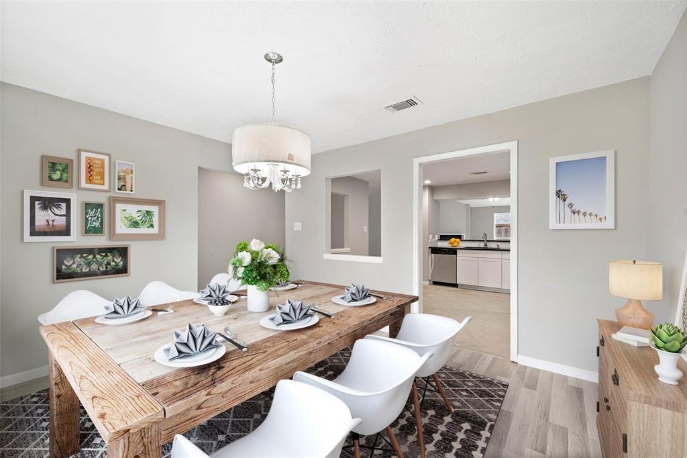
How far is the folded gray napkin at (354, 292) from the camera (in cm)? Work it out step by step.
Opposite edges: (342, 297), (369, 294)
Real size: about 20.7 cm
Size in pixels = sqrt((369 - 342)^2 + (297 - 294)^2) = 27 px
Focal length: about 300 px
Depth = focal length * real size / size in pixels = 300 * 20.7 / 27 = 230.0 cm
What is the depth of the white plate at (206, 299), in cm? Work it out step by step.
Opposite edges: (193, 300), (238, 298)
Real size: about 33.1 cm
Size in pixels = sqrt((238 - 193)^2 + (300 - 298)^2) = 45 px
Depth = focal length * real size / size in pixels = 300 * 33.1 / 45 = 220.7 cm
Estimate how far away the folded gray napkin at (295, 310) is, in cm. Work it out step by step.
Opposite edges: (274, 321), (312, 312)
Real size: about 22.4 cm
Size in pixels = sqrt((312 - 274)^2 + (321 - 312)^2) = 39 px
Depth = focal length * real size / size in pixels = 300 * 22.4 / 39 = 172.3 cm
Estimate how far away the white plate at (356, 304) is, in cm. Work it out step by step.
Opposite edges: (331, 300), (376, 300)
Real size: about 32.7 cm
Size in pixels = 376 - 331 = 45 px
Depth = focal length * real size / size in pixels = 300 * 32.7 / 45 = 218.0 cm
